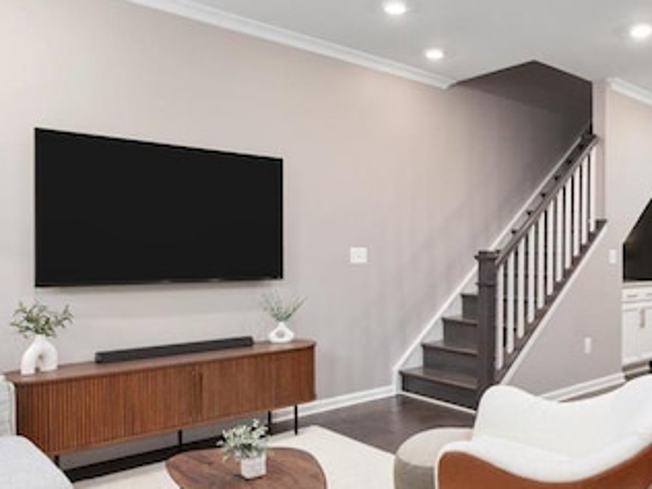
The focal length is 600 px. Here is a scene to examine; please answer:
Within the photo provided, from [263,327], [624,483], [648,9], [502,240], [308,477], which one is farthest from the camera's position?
[502,240]

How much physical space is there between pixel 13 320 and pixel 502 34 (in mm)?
3539

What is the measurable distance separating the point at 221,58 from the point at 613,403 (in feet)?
10.8

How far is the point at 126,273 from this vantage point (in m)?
3.83

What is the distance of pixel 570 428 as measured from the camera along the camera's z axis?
7.55ft

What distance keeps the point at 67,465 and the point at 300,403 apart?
136 cm

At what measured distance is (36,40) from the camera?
363 cm

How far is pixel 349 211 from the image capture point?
15.7ft

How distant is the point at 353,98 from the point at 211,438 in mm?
2730

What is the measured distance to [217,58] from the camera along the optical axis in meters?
4.18

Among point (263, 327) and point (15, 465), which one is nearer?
point (15, 465)

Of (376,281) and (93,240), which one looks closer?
(93,240)

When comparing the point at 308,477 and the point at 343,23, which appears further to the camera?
the point at 343,23

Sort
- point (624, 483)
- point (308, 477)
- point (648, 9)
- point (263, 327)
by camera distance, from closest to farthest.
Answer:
point (624, 483) → point (308, 477) → point (648, 9) → point (263, 327)

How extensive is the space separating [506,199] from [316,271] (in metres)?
2.47

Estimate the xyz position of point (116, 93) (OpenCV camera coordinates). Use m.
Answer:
(-1.21, -0.90, 3.86)

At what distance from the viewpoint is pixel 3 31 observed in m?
3.55

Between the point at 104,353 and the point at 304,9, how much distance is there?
245 cm

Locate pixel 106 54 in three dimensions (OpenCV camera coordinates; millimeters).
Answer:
(-1259, -1120, 3824)

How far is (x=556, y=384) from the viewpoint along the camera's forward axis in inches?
185

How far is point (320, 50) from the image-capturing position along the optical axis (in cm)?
459

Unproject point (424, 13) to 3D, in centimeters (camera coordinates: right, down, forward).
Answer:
(66, -151, 387)

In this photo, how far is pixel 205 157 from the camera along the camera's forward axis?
4113mm
